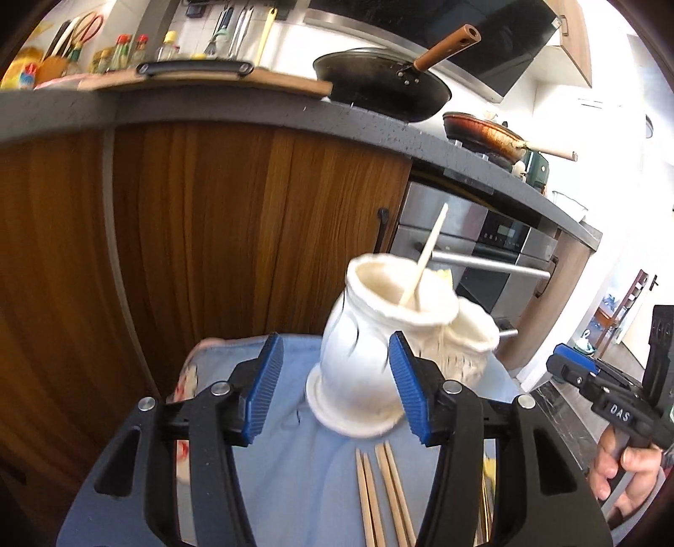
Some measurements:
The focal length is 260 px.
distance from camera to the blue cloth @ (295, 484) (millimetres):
157
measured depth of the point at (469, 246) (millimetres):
482
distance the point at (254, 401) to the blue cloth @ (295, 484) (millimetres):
153
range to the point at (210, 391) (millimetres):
72
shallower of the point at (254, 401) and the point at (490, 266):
point at (254, 401)
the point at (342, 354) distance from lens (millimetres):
173
